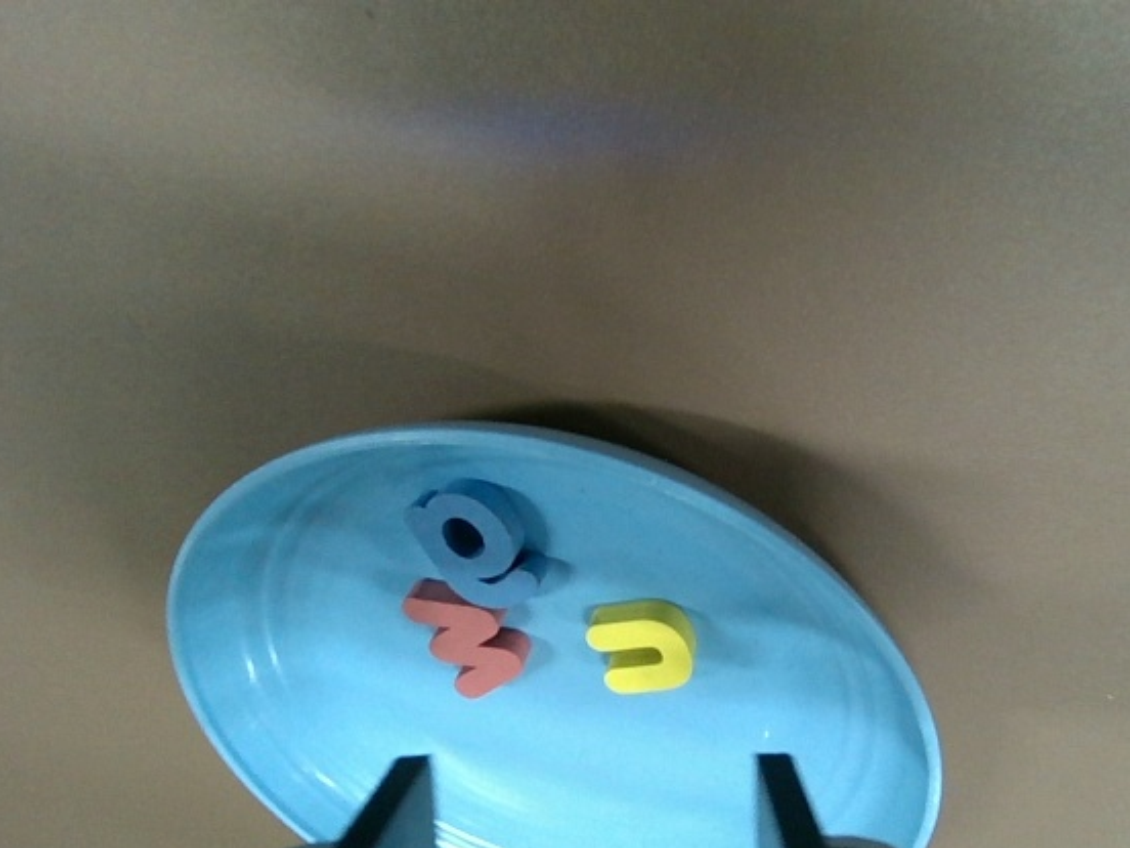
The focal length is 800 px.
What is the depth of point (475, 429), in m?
0.15
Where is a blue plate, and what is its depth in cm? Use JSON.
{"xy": [598, 814], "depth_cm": 23.8}
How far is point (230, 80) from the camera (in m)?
0.14
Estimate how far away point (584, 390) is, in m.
0.17
